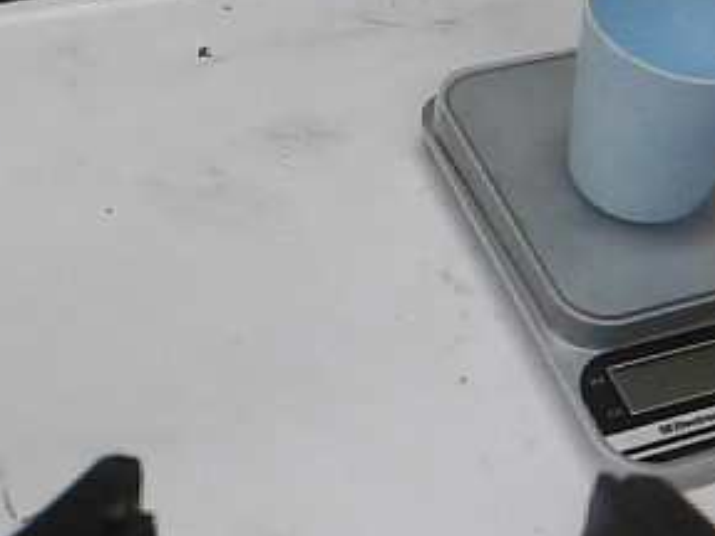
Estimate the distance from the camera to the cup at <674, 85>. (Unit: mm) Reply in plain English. About 400 mm from the camera.
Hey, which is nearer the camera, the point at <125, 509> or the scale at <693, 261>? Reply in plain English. The point at <125, 509> is nearer the lens.
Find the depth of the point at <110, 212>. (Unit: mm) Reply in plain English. The point at <110, 212> sits about 505 mm away.
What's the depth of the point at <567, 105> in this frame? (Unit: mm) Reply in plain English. Around 510 mm.
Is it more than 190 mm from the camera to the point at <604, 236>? Yes
